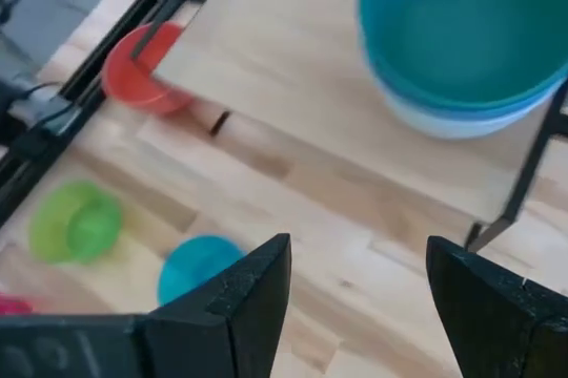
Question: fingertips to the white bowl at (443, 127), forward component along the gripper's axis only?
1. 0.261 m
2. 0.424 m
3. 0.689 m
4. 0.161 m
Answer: 4.

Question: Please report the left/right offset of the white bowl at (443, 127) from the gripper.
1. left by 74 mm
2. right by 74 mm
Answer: 2.

